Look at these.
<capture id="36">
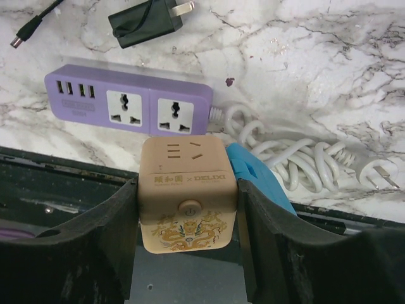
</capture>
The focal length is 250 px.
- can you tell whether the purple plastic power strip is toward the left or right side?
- left
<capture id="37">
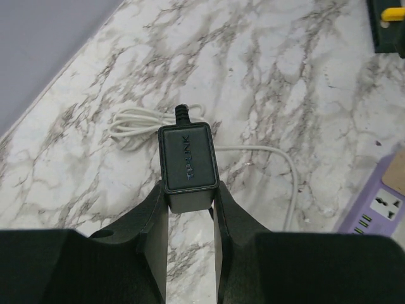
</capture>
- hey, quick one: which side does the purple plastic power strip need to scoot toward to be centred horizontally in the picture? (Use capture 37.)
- left
